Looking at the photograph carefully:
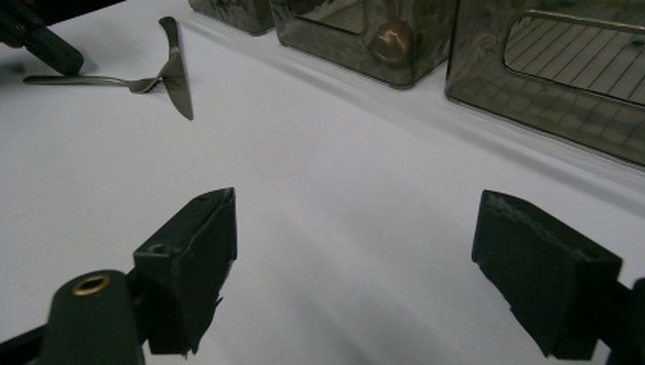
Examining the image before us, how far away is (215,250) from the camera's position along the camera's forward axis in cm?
7.8

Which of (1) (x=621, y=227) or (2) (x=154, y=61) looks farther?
(2) (x=154, y=61)

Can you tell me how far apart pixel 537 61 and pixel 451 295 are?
19.8 cm

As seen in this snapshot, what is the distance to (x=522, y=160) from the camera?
174 millimetres

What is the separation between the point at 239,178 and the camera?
19.5 centimetres

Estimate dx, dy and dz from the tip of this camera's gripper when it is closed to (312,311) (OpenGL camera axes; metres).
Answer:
(-0.013, -0.046, -0.023)

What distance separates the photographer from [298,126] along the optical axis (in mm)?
220

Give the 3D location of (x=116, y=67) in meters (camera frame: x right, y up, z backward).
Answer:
(-0.206, 0.115, -0.329)

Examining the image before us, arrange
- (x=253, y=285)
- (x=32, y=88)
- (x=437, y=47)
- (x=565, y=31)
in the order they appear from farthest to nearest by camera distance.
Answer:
(x=32, y=88) > (x=565, y=31) > (x=437, y=47) > (x=253, y=285)

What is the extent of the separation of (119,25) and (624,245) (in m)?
0.526

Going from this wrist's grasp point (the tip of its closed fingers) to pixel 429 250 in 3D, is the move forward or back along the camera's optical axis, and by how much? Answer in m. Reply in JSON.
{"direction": "forward", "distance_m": 0.034}

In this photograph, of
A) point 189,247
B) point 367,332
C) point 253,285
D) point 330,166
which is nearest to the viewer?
point 189,247

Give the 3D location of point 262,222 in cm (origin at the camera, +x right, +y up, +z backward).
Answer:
(-3.1, -2.1, -17.0)

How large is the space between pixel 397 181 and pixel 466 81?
82mm

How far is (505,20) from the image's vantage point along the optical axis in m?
0.167

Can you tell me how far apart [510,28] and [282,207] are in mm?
149

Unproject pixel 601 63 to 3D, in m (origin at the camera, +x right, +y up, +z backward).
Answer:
(0.190, 0.081, -0.223)

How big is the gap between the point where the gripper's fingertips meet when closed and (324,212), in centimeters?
5.8

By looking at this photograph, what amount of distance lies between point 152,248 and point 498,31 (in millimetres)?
190

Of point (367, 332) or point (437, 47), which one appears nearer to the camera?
point (367, 332)

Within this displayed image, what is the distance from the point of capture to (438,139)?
0.194m

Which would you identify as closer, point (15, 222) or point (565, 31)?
point (15, 222)

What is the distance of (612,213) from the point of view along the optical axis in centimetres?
14.5

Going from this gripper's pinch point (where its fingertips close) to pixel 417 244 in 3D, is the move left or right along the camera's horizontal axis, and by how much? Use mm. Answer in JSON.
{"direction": "right", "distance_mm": 34}

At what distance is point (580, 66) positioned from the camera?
0.737ft

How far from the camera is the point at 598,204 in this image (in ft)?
0.489
